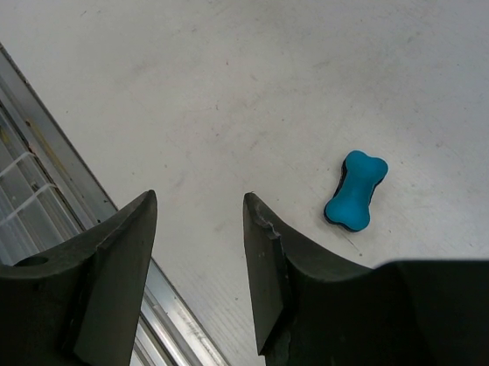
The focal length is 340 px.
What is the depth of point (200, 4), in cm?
43.9
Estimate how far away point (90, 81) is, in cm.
43.5
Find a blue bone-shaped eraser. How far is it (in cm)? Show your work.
Position in the image: (364, 171)
Opposite edges: (342, 225), (371, 157)
Span in the image = sqrt((371 - 342)^2 + (225 - 157)^2) = 74 px
Real span ≈ 7.0 cm
Distance = focal length * real span / span in the image = 340 * 7.0 / 74 = 32.2 cm
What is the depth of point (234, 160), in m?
0.367
